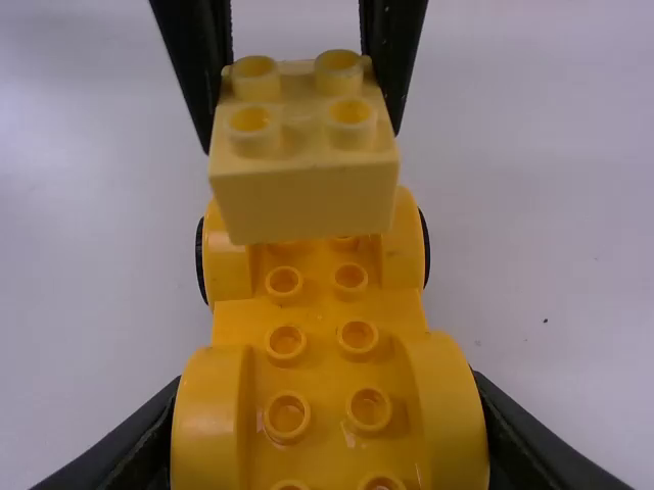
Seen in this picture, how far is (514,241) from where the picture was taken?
13.8 centimetres

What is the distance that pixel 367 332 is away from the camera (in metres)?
0.092

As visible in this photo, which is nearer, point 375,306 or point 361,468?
point 361,468

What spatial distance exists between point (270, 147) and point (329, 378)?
5.1 centimetres

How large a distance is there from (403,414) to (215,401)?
3.8 centimetres

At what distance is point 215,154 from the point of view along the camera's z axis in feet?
0.224

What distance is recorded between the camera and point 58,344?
0.112 metres

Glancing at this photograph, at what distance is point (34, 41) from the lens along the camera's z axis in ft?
0.799

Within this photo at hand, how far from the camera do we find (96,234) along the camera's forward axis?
14.0 cm

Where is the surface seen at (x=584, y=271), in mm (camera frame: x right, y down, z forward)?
(83, 7, 129)

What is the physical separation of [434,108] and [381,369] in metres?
0.147

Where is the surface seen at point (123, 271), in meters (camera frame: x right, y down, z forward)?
(-0.066, 0.007, 0.129)

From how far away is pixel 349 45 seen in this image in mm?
240

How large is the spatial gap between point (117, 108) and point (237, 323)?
0.153 metres

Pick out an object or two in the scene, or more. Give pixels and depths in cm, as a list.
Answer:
- car [320,311]: 9.8 cm
- block [307,195]: 7.2 cm

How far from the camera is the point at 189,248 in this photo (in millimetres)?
135

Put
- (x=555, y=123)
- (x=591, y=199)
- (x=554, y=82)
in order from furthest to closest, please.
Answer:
(x=554, y=82), (x=555, y=123), (x=591, y=199)
